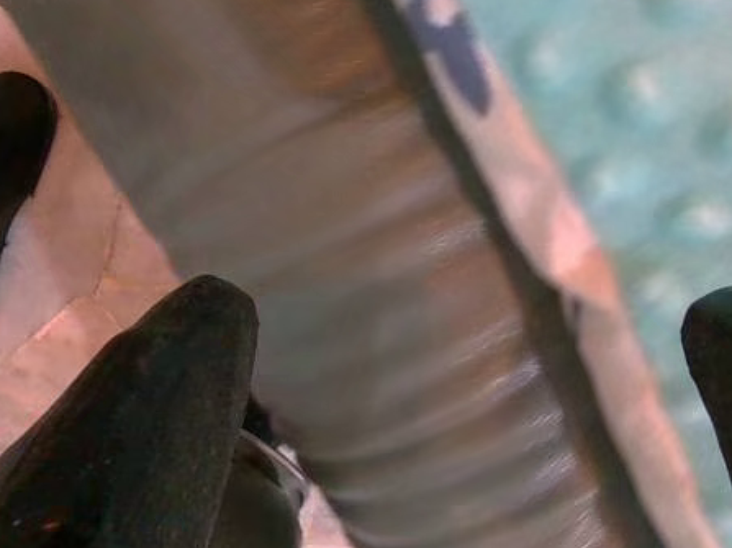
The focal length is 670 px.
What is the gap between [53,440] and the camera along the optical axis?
0.066 meters

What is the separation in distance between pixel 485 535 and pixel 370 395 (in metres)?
0.054

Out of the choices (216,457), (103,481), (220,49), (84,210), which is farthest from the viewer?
(84,210)

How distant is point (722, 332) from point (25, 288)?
0.671 metres

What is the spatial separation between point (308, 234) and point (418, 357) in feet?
0.148

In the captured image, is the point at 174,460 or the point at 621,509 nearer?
the point at 174,460

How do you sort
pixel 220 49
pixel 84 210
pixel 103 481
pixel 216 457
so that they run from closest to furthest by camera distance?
pixel 103 481, pixel 216 457, pixel 220 49, pixel 84 210

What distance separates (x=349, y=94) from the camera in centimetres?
17.1

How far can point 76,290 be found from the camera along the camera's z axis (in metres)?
0.653

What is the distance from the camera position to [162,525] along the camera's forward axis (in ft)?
0.236

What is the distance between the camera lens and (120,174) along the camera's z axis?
202mm

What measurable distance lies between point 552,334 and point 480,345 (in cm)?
2.0

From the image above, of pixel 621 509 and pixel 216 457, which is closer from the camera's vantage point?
pixel 216 457

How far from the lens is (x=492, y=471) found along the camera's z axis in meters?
0.190

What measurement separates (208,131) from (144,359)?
0.115 metres

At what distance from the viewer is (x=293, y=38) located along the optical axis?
16.9cm

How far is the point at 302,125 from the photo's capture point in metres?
0.174

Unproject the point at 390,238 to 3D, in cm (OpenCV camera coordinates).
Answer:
(0.7, -1.0, 17.8)

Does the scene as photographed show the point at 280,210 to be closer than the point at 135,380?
No

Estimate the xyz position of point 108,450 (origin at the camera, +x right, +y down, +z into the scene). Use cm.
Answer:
(-2.4, 1.6, 6.4)

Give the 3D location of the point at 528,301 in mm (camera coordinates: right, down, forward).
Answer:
(44, 7, 179)

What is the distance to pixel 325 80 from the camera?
0.559 feet

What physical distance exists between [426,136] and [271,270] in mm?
57
